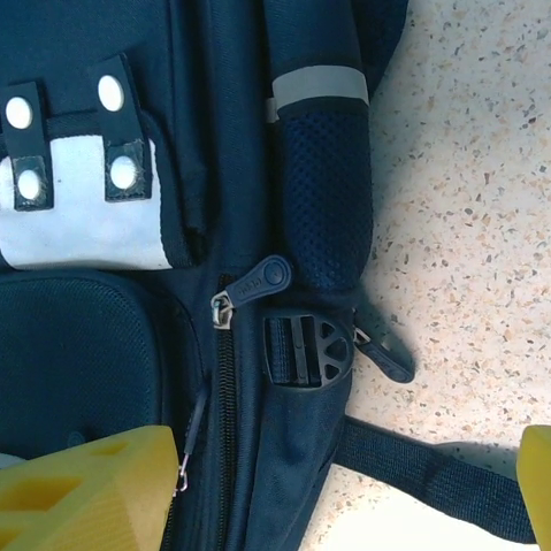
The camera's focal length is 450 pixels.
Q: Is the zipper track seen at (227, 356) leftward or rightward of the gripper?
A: Left, that's it.
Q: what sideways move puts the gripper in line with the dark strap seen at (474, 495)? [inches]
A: 2.2 inches to the right or so.
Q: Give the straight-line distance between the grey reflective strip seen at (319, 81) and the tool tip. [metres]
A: My estimate: 0.125 metres.
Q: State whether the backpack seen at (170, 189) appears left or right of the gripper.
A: The answer is left.
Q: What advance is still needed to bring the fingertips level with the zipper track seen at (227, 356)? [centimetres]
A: That'd be 7.7 centimetres.
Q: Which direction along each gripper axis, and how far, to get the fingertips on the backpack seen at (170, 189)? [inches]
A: The TCP reaches the backpack seen at (170, 189) after a tool-frame translation of 2.7 inches to the left, 1.0 inches up and 4.3 inches forward.
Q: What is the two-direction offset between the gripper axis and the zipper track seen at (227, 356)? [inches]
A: You'd move 1.8 inches to the left and 1.3 inches down.
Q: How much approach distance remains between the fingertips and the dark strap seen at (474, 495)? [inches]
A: Around 2.5 inches to go.
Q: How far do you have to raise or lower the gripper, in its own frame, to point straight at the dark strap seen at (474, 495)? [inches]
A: The gripper's vertical error to the dark strap seen at (474, 495), expressed in its own frame, is 3.8 inches down.
